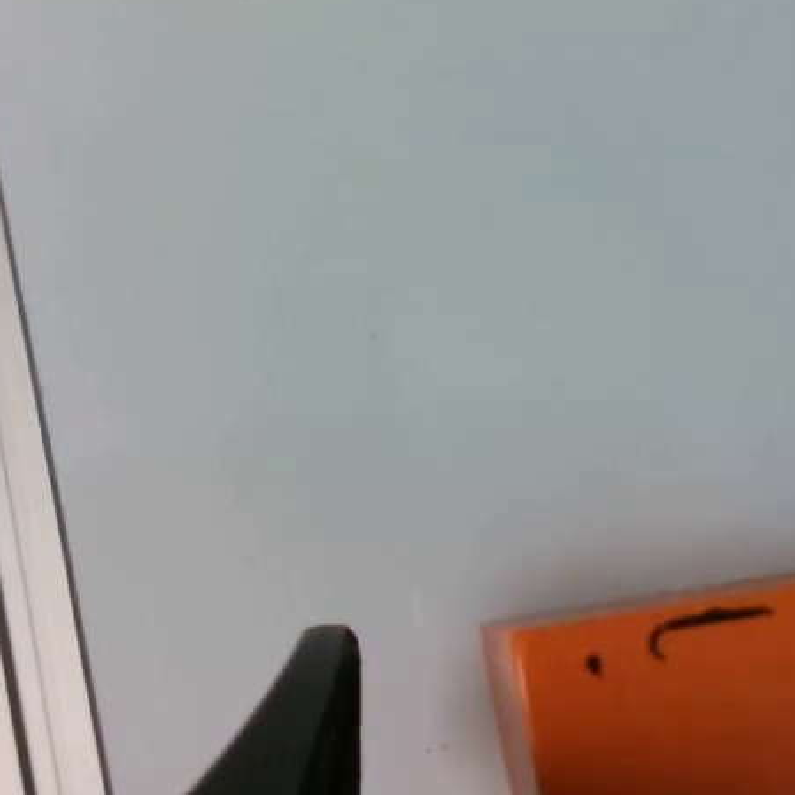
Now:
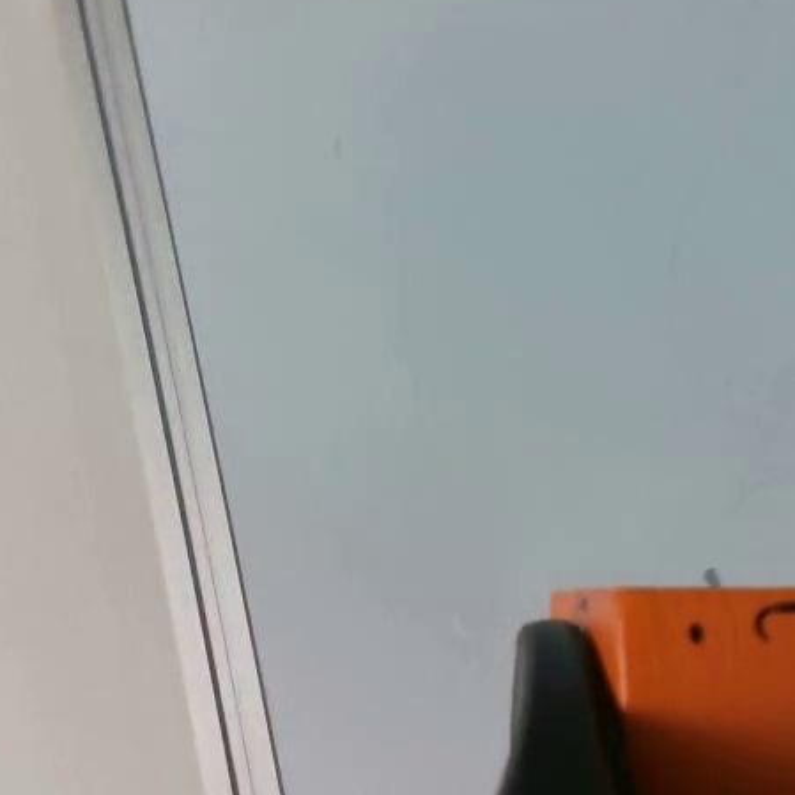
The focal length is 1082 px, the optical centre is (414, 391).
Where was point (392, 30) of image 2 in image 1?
out of view
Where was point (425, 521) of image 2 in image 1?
[387, 565]
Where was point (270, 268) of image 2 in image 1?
[143, 173]
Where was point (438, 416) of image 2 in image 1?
[405, 402]
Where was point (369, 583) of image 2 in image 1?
hidden
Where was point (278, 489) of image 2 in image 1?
[157, 517]
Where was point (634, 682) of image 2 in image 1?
moved
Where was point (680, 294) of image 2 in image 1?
[777, 212]
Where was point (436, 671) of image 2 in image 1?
out of view
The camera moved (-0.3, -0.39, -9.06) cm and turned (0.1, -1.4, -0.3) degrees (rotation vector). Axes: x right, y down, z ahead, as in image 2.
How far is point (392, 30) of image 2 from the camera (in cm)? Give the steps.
In image 1: out of view, so can't triangulate
Estimated depth ~ 26.4 cm
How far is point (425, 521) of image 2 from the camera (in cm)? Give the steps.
In image 1: (387, 565)
Lens distortion: small
Without the rotation = (387, 565) rotated by (-0.1, 1.4, 0.3) degrees = (413, 567)
Disparity in y = 567 - 521 = 46 px
Pixels from centre = 567 - 391 = 176 px
Depth = (focal length * move down - pixels from centre * move ahead) / disparity = (1082 * (-0.39) - 176 * (-9.06)) / 46 = (-421.98 - (-1594.56)) / 46 = 1172.58 / 46 = 25.5 cm
